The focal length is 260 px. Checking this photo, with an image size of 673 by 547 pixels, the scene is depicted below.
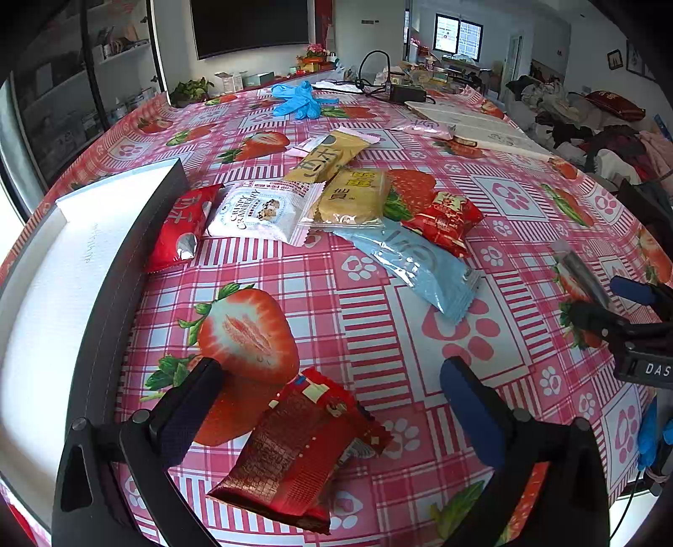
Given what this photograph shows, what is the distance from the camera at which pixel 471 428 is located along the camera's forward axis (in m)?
0.071

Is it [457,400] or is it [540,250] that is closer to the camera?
[457,400]

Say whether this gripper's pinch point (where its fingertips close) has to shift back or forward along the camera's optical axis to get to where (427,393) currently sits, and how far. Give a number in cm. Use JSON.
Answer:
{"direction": "back", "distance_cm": 2.6}

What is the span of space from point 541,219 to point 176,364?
31.3cm

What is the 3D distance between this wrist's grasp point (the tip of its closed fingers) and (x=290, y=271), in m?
0.052

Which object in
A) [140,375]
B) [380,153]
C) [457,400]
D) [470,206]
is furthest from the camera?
[380,153]

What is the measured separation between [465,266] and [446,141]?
243 mm

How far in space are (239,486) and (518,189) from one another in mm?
328

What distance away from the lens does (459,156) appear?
248 mm

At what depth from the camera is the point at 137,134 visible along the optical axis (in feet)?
1.072

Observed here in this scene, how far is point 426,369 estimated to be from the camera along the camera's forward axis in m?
0.111

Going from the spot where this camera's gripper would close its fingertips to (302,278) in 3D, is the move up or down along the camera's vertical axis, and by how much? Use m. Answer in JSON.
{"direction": "up", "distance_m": 0.040}

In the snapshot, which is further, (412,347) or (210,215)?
(210,215)

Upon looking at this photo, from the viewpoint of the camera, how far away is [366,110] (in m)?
0.341

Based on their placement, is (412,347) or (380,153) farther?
(380,153)

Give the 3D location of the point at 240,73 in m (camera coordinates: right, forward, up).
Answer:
(-0.802, 1.611, 1.917)

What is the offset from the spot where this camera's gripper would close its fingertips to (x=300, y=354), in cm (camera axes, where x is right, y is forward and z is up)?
(-1.4, -1.3, 0.4)

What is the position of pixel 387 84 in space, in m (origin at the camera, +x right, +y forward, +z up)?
(0.107, 0.366, 0.379)

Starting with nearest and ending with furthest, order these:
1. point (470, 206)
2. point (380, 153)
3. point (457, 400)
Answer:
1. point (457, 400)
2. point (470, 206)
3. point (380, 153)

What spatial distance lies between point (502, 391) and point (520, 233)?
14.0 centimetres

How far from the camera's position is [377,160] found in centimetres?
22.8

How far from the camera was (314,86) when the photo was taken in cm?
43.1

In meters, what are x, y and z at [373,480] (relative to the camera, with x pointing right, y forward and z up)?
(0.018, 0.083, -0.078)

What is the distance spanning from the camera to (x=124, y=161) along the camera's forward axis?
284mm

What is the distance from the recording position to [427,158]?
23.7 centimetres

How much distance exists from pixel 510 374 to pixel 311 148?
0.768ft

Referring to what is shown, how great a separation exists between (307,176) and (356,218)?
0.212 ft
